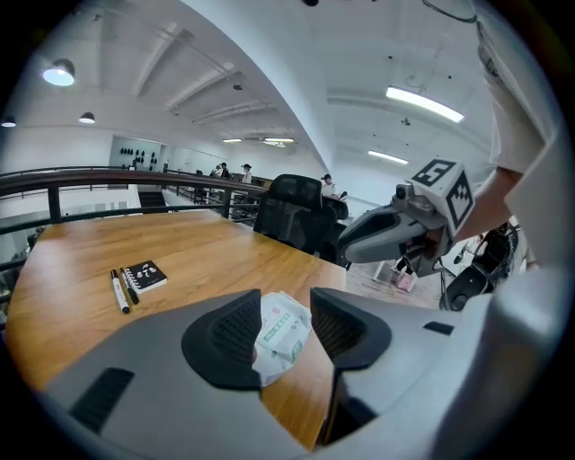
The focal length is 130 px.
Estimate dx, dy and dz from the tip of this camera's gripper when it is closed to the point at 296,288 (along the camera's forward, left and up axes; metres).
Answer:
(0.290, -0.022, -0.143)

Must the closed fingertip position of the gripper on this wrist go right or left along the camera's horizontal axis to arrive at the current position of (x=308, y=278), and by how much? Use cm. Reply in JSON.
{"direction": "right", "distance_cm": 7.3}

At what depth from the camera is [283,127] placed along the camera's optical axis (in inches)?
170.67

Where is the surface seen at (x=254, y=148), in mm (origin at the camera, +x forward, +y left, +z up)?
(5404, 1391, 3386)

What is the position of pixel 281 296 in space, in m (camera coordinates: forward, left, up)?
(0.306, 0.012, -0.170)

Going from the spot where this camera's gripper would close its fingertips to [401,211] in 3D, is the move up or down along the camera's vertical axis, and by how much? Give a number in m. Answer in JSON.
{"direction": "up", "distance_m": 0.074}

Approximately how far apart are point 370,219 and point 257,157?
6195 millimetres

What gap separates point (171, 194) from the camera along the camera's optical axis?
399.4 cm

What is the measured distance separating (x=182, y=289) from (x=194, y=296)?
3.9 cm

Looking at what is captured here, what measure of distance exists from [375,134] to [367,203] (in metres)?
2.729

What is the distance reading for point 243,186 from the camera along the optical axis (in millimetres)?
1343

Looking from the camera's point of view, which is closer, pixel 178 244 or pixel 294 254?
pixel 178 244

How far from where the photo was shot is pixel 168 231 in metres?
0.486

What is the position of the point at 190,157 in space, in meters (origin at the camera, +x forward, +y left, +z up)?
(4.682, 4.078, 2.891)

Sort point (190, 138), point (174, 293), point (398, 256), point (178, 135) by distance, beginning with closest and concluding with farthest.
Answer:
point (398, 256) < point (174, 293) < point (178, 135) < point (190, 138)

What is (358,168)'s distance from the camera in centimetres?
500.7

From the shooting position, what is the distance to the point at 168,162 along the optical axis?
4010mm

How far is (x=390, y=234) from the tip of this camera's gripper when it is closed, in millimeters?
123

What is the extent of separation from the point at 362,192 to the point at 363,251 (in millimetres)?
6040

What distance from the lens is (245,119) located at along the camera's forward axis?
13.525 feet

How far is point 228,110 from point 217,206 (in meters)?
4.594

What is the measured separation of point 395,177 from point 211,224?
6.602m

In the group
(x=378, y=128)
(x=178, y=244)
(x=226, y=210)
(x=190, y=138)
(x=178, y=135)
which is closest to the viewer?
(x=178, y=244)

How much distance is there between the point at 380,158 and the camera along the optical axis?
4.621 meters

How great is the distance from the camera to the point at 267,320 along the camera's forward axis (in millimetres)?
225

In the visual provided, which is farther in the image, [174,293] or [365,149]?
[365,149]

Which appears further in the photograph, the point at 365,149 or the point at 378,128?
the point at 365,149
